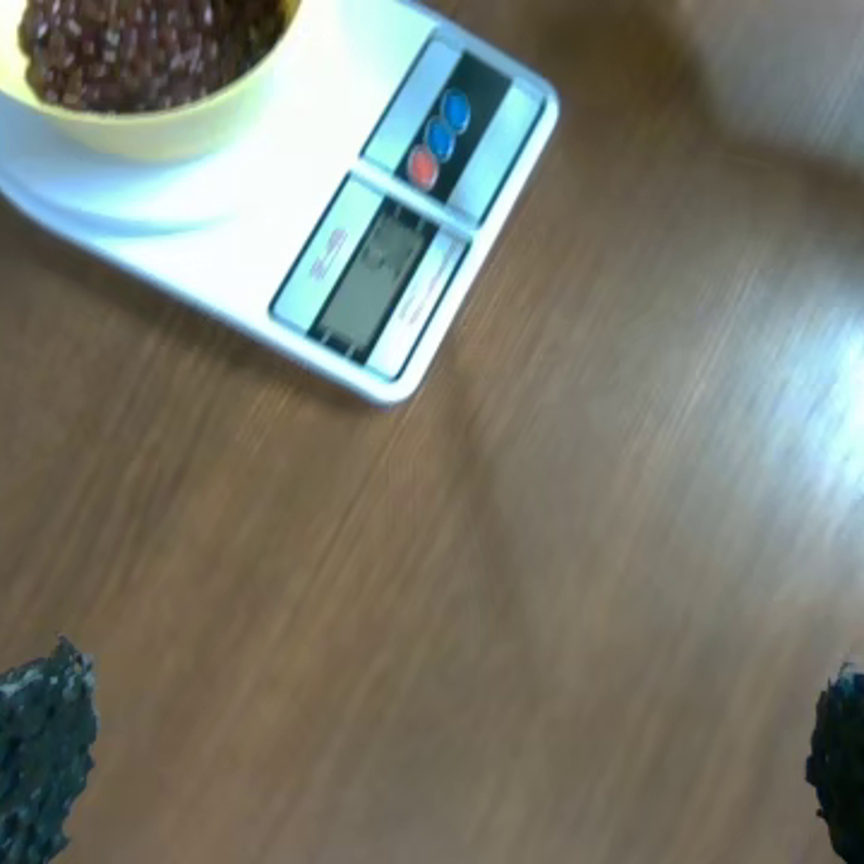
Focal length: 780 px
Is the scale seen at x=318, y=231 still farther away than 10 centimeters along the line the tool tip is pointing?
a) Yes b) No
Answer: a
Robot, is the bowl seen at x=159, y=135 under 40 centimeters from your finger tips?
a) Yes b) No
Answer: a
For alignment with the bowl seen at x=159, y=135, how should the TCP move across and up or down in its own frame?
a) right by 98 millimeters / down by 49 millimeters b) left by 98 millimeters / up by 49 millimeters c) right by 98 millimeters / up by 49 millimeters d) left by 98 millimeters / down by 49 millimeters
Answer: b
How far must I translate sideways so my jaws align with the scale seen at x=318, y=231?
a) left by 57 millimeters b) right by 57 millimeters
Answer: a
